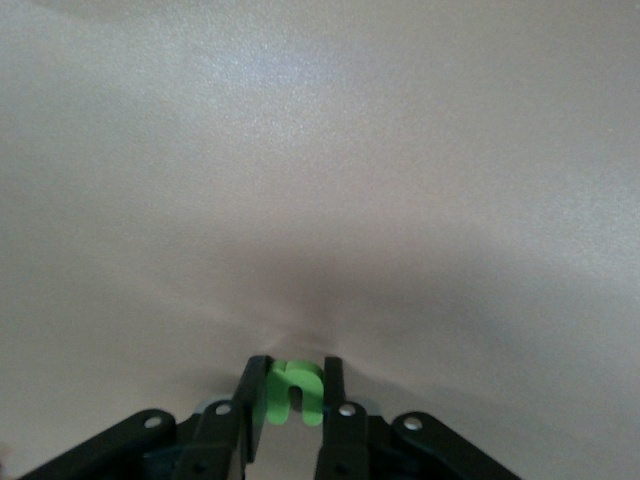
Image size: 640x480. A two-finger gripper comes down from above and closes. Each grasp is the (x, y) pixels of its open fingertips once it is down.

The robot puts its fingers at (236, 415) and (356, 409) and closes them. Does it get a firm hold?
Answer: Yes

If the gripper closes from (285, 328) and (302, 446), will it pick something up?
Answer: Yes

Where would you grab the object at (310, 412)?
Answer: [[244, 387], [345, 389]]

